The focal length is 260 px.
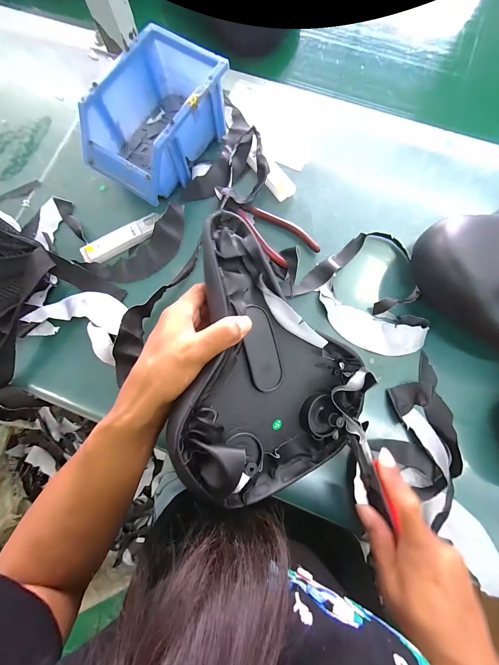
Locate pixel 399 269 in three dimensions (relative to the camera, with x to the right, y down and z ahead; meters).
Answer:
(0.192, -0.081, 0.338)

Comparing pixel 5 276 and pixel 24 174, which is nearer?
pixel 5 276

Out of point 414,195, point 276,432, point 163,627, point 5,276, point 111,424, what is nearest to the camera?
point 163,627

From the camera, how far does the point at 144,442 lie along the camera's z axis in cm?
21.5

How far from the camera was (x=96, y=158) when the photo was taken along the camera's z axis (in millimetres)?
337

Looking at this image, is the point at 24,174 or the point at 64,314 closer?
the point at 64,314

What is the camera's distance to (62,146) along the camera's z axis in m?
0.388

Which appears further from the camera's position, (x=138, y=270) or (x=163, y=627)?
(x=138, y=270)

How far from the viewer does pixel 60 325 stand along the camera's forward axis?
1.084ft

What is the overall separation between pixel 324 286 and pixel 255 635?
0.303 metres

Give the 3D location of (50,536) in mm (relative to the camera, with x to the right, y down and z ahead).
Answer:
(-156, 159, 206)

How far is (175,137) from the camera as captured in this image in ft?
0.993

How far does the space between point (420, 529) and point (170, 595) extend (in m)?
0.181

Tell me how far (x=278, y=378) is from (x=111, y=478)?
0.160 meters

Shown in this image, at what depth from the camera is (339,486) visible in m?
0.299

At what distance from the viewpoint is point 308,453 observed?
0.263 meters

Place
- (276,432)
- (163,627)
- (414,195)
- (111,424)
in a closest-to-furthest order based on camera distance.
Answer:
(163,627) < (111,424) < (276,432) < (414,195)

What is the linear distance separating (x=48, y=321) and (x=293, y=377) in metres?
0.307

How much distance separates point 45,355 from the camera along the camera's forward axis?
0.323m

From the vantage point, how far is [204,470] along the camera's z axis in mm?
192

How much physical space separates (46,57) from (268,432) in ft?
2.184

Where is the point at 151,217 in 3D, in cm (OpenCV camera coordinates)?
(-13.0, -15.2, 34.8)

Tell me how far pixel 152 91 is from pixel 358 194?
0.319 metres
